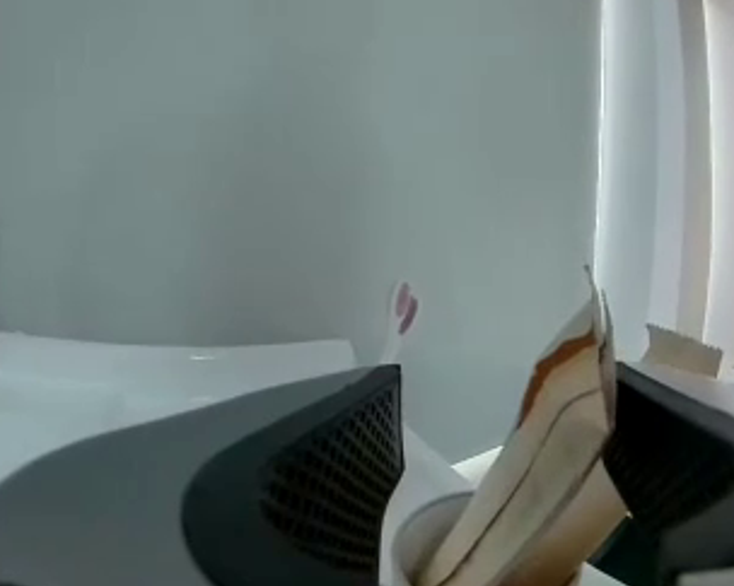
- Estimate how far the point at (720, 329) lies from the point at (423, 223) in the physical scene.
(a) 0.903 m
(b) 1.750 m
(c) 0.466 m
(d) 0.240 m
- b
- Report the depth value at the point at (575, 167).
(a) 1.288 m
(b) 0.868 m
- b
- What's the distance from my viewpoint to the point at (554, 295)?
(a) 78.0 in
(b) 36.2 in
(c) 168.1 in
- b
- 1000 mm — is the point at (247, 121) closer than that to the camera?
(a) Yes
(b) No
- a
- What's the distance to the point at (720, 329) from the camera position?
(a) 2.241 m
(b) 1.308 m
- b
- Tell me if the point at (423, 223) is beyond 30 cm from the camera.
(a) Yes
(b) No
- a
